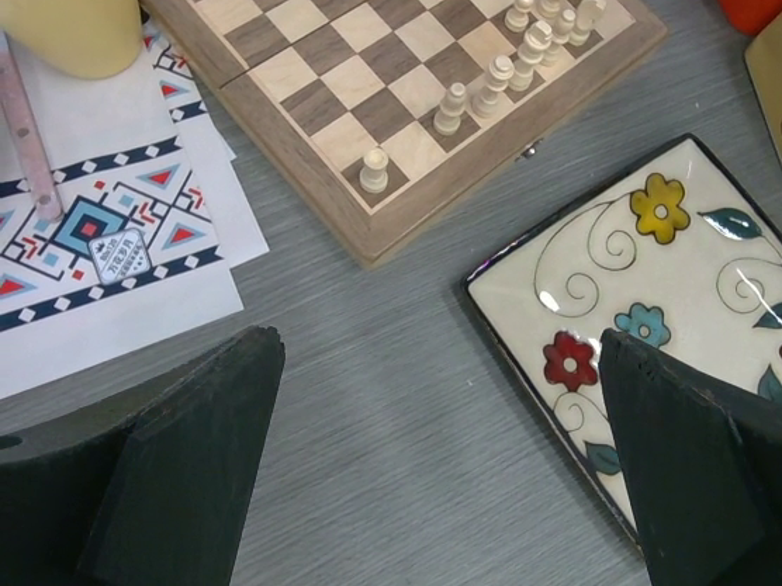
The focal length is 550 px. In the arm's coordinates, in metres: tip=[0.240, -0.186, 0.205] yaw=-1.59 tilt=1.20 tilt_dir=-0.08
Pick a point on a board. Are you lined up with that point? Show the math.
Board: at (332, 40)
Where the gripper would land, going straight down: (391, 402)
Gap right in the picture ~ -0.048 m
Gap up in the picture ~ 0.226 m
Picture right, in the arm's axes = (cos(yaw), sin(yaw)) = (cos(-1.59), sin(-1.59)) = (-0.019, -1.000)
Picture up, in the arm's axes = (-sin(yaw), cos(yaw)) = (1.000, -0.019)
Move = gap right * picture right + gap up * picture up = -0.048 * (-0.019, -1.000) + 0.226 * (1.000, -0.019) = (0.227, 0.044) m
Target = tip + move = (0.240, -0.186) + (0.227, 0.044) = (0.467, -0.142) m
Distance to move = sqrt(0.227**2 + 0.044**2) = 0.231 m
Lined up (within 0.02 m)? 0.231 >= 0.02, so no
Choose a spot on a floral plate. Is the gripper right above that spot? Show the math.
Floral plate: at (667, 256)
Where the gripper would land, going straight down: (391, 402)
Gap right in the picture ~ 0.181 m
Gap up in the picture ~ 0.097 m
Picture right, in the arm's axes = (cos(yaw), sin(yaw)) = (cos(-1.59), sin(-1.59)) = (-0.019, -1.000)
Picture up, in the arm's axes = (-sin(yaw), cos(yaw)) = (1.000, -0.019)
Move = gap right * picture right + gap up * picture up = 0.181 * (-0.019, -1.000) + 0.097 * (1.000, -0.019) = (0.094, -0.183) m
Target = tip + move = (0.240, -0.186) + (0.094, -0.183) = (0.334, -0.369) m
Distance to move = sqrt(0.094**2 + (-0.183)**2) = 0.206 m
Lined up (within 0.02 m)? 0.206 >= 0.02, so no
